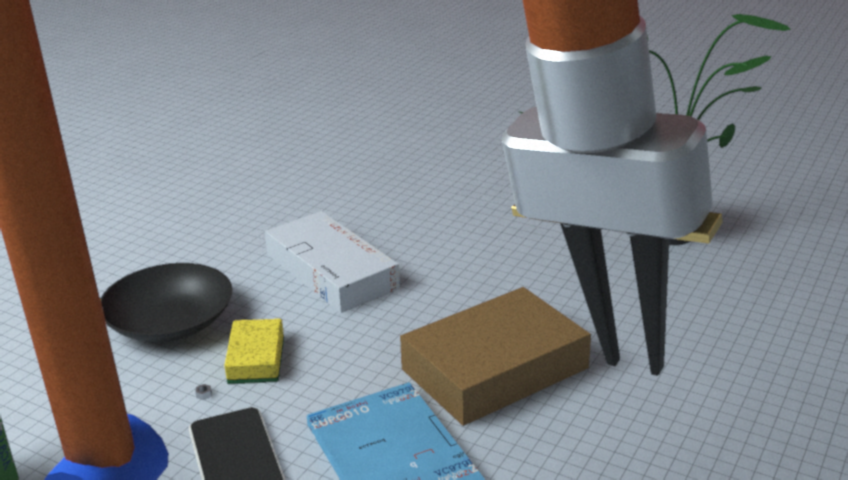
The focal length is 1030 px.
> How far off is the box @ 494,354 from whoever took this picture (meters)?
1.089 metres
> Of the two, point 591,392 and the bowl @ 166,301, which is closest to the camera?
point 591,392
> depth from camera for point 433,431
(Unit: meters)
1.035 metres
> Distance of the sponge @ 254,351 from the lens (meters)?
1.139 metres
